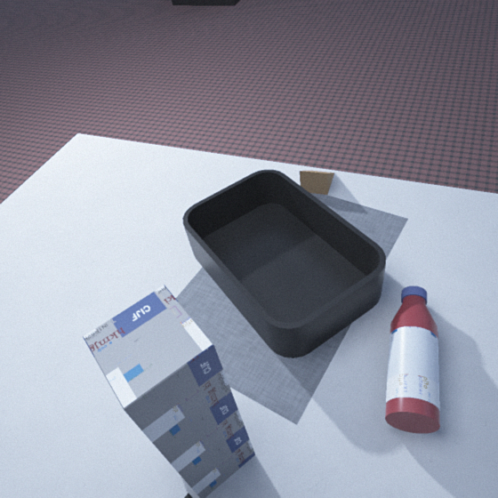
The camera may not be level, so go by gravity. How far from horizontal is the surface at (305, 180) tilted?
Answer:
90 deg.
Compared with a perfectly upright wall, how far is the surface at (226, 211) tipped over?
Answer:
0 deg.
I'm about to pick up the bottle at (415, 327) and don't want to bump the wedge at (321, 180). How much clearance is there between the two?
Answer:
0.232 metres.
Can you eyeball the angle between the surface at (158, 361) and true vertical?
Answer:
90 deg.
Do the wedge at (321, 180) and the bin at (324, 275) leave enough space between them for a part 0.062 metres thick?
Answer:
No.
